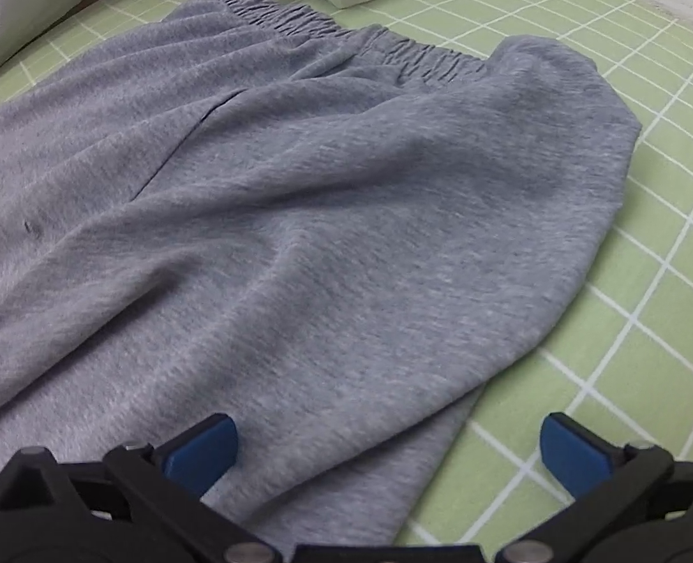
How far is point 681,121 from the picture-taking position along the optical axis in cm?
23.0

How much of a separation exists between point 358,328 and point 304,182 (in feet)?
0.198

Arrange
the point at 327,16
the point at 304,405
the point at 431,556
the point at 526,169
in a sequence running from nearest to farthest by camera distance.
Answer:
the point at 431,556, the point at 304,405, the point at 526,169, the point at 327,16

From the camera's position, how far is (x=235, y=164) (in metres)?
0.202

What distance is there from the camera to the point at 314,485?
0.138m

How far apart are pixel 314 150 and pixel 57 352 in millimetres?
132

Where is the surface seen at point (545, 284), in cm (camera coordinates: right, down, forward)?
(7.1, 0.1, 16.1)

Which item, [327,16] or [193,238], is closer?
[193,238]

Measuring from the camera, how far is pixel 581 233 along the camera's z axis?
170mm

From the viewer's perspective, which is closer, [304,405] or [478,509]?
[478,509]

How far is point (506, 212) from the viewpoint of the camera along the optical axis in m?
0.187

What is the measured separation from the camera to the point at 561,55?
17.7 centimetres

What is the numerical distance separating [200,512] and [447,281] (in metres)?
0.129

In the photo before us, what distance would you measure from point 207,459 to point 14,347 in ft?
0.416

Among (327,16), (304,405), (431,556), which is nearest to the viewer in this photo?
(431,556)

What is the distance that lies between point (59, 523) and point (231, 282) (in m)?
0.125

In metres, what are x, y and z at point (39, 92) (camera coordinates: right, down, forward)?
(-0.240, -0.146, 0.289)

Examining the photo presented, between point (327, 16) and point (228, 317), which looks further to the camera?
point (327, 16)

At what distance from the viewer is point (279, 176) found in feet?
0.601

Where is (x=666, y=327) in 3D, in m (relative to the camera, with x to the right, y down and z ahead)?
(0.128, 0.018, 0.158)

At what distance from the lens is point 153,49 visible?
27.5cm

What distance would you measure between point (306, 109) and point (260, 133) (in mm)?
25

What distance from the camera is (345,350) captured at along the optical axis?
165mm
